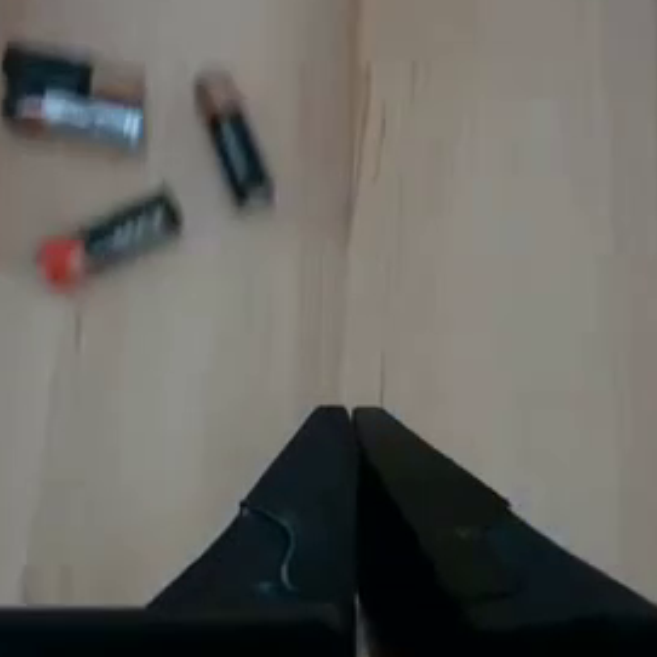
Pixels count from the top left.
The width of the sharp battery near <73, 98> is 0.028 m.
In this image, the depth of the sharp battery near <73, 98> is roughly 0.268 m.
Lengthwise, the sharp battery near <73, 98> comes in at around 0.047 m.
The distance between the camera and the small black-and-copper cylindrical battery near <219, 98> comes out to 0.269 m.
